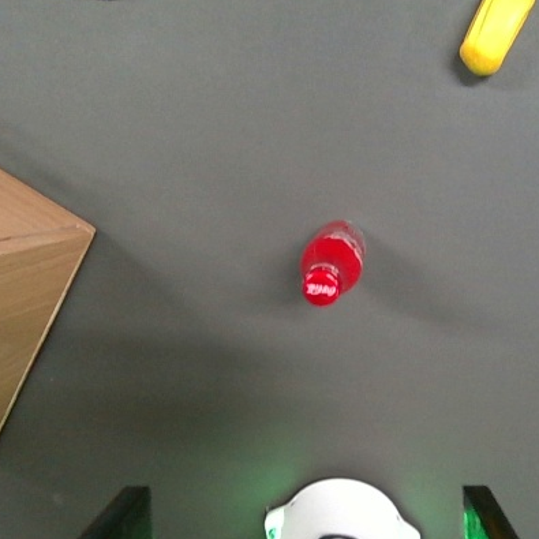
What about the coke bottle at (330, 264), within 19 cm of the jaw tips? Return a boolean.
False
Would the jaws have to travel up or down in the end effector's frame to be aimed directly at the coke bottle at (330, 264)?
Up
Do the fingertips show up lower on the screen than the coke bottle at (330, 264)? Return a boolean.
True
